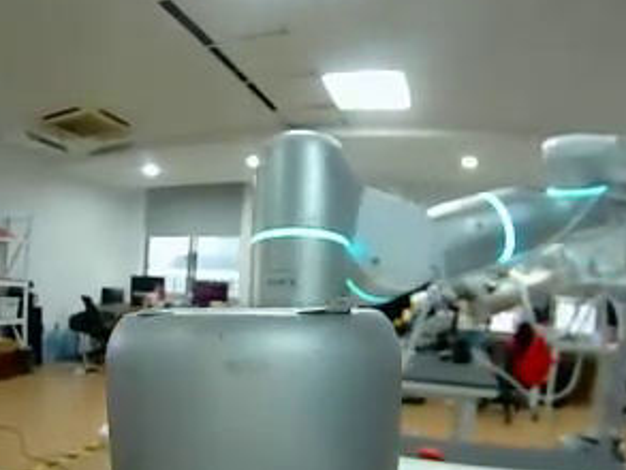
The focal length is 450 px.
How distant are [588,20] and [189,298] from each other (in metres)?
4.955

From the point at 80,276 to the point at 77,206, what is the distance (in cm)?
88.3

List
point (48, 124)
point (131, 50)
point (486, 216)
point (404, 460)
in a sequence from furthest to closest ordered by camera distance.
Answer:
point (48, 124) > point (131, 50) > point (404, 460) > point (486, 216)

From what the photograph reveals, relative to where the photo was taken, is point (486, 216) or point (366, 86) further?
point (366, 86)

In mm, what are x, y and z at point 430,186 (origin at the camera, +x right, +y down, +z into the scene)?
(1358, -580, 5125)

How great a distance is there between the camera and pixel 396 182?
517.1 cm

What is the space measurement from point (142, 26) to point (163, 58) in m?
0.426

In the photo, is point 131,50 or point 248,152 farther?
point 248,152

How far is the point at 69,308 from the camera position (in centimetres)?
482.2

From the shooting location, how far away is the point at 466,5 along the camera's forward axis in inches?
87.51

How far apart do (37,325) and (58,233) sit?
3.746 ft

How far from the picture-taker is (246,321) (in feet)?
0.226

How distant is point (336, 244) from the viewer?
17.36 inches

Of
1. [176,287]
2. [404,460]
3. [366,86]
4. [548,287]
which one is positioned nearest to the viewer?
[404,460]

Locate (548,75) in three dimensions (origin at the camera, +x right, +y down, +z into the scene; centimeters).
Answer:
(166.7, -118.2, 277.5)

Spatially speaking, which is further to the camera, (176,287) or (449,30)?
(176,287)

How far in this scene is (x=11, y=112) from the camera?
3.446 m

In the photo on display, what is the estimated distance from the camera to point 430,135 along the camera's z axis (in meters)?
3.998

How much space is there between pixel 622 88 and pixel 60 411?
4.864m

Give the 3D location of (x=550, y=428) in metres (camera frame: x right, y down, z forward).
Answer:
(2.098, 1.557, 3.264)

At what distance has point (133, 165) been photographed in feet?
16.426

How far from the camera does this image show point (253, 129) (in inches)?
168.66

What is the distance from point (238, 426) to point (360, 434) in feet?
0.065
